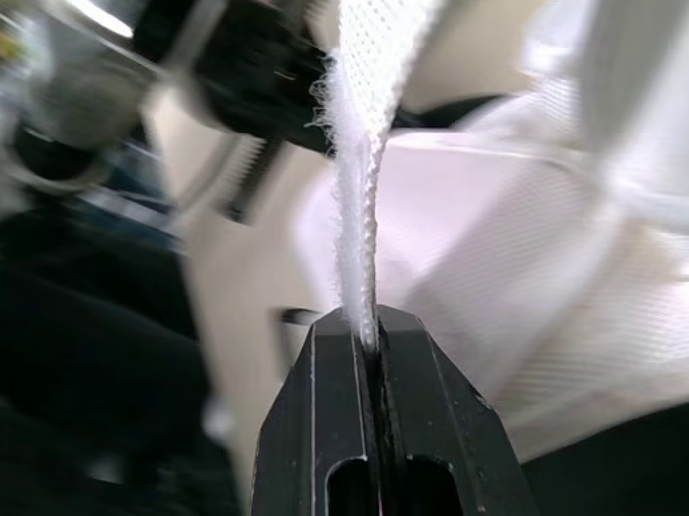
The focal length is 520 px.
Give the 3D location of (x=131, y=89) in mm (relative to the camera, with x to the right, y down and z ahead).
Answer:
(-100, -78, 241)

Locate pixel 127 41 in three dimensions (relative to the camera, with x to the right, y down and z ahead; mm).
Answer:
(-69, -68, 163)

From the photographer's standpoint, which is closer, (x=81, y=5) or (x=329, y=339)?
(x=329, y=339)

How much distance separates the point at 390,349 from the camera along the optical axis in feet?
0.245

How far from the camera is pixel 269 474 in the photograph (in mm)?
59

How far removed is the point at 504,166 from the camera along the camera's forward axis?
141 mm

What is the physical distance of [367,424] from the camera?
0.063 meters

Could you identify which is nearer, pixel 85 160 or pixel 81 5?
pixel 81 5

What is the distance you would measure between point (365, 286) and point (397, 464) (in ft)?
0.088

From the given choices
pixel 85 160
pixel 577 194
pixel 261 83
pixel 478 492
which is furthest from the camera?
pixel 85 160

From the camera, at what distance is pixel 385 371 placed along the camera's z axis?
0.235 ft

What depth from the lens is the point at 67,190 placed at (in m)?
0.299

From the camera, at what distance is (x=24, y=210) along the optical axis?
0.311 metres

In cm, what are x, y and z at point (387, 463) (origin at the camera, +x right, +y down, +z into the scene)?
(0.5, 2.6, 6.4)

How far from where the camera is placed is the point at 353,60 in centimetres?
7.6

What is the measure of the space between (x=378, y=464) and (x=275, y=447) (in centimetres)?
1.3

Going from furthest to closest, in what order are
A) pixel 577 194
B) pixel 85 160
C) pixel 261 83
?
pixel 85 160, pixel 261 83, pixel 577 194

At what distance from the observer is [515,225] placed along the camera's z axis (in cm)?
12.7

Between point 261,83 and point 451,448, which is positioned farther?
point 261,83

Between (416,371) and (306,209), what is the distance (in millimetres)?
184

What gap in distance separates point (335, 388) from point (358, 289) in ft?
0.056

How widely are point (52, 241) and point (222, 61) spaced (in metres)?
0.223

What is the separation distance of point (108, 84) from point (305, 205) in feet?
0.346
